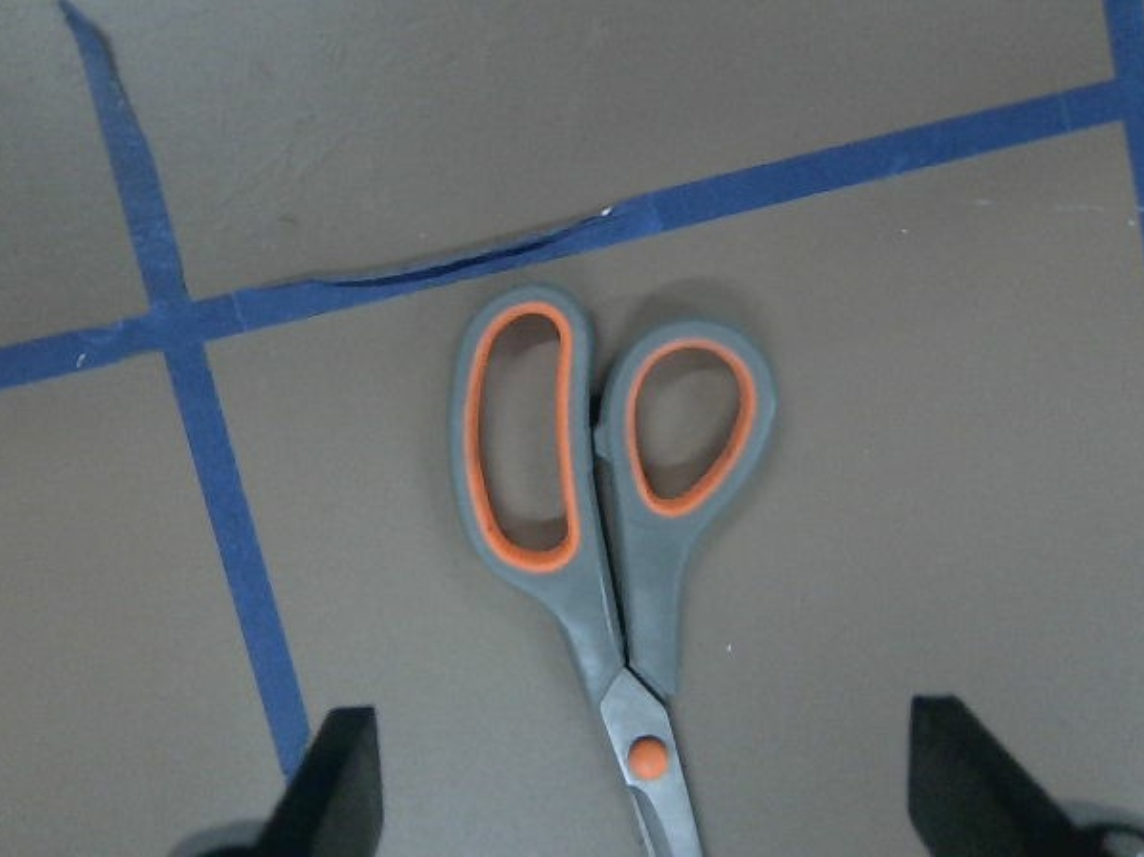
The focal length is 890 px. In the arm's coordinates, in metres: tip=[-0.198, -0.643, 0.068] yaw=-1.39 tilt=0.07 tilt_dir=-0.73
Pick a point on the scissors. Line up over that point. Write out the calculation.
Scissors: pixel (651, 561)
Where the gripper would land: (611, 624)
Gap right in the image ~ 0.010 m
Gap up in the image ~ 0.015 m
Image right, in the arm's axes = (cos(yaw), sin(yaw)) = (cos(-1.39), sin(-1.39)) = (0.180, -0.984)
Image up, in the arm's axes = (-sin(yaw), cos(yaw)) = (0.984, 0.180)
Move = gap right * image right + gap up * image up = 0.010 * (0.180, -0.984) + 0.015 * (0.984, 0.180) = (0.017, -0.007) m
Goal = tip + move = (-0.198, -0.643) + (0.017, -0.007) = (-0.181, -0.650) m
Distance to move = sqrt(0.017**2 + (-0.007)**2) = 0.018 m
Lined up to begin with (within 0.02 m)? 0.018 < 0.02, so yes
